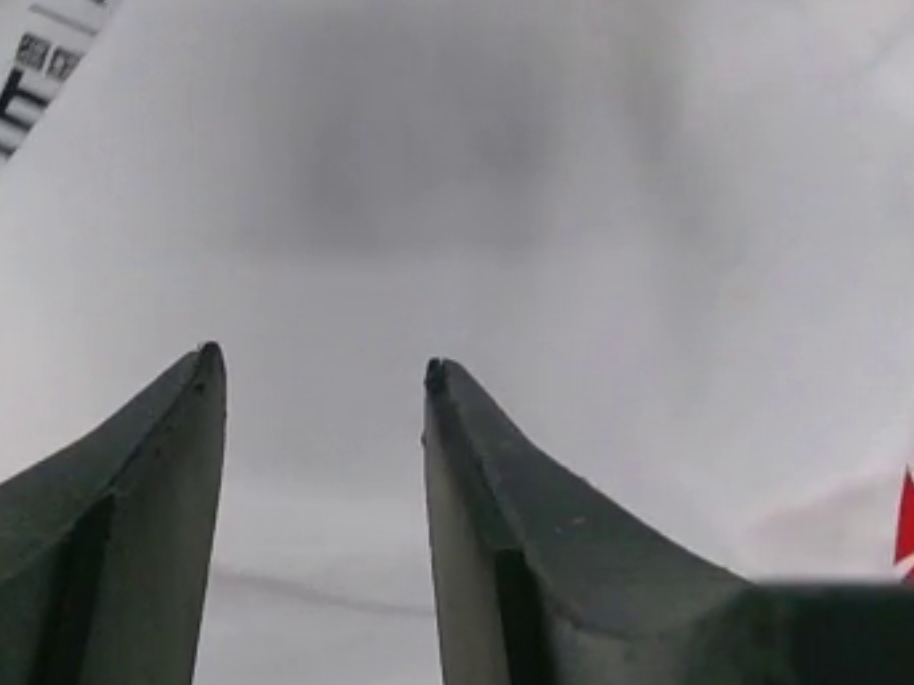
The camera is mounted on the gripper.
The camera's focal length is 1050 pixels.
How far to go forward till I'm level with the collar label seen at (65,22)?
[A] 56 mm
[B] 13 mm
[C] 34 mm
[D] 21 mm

[A] 56 mm

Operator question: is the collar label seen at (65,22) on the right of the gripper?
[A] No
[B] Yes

[A] No

